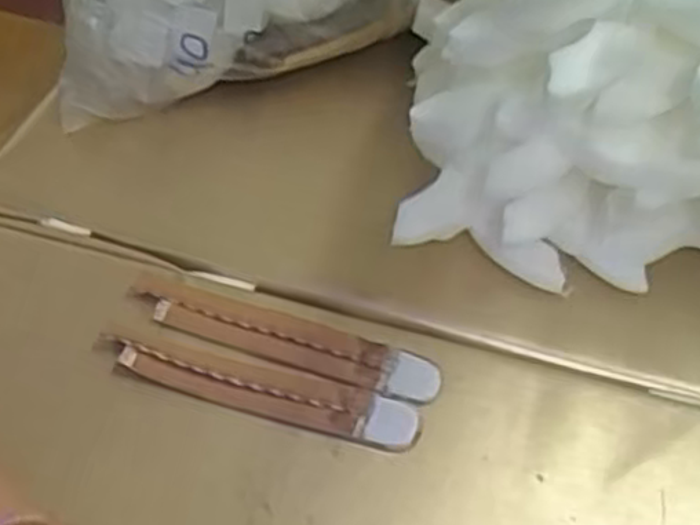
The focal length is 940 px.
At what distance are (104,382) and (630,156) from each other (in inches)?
10.36

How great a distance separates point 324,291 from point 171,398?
10.1 centimetres

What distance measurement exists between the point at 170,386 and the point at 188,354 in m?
0.017

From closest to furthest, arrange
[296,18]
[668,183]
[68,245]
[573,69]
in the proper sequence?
1. [573,69]
2. [668,183]
3. [68,245]
4. [296,18]

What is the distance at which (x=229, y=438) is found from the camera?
0.422 metres

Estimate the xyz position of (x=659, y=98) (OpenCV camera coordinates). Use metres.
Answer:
(0.141, -0.075, 0.429)

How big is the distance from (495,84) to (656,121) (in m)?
0.076

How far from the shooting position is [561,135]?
436 millimetres

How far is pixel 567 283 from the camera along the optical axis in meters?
0.483

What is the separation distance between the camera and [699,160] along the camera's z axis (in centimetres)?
42.0

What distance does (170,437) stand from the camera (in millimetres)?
425

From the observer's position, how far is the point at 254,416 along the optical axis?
0.424m

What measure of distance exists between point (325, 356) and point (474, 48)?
15.9 cm

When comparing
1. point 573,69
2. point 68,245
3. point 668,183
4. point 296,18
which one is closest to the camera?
point 573,69

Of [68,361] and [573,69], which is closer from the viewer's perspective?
[573,69]

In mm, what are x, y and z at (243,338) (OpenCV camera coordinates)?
(-51, 36, 449)

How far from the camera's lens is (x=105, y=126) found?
55.1cm

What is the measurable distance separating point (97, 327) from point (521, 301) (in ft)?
0.696

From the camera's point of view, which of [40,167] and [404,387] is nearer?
[404,387]

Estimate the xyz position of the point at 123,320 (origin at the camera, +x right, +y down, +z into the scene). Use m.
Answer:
(-0.109, 0.028, 0.453)

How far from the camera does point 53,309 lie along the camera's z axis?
460 millimetres

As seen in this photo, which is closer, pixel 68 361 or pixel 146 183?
pixel 68 361

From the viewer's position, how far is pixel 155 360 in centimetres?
43.5
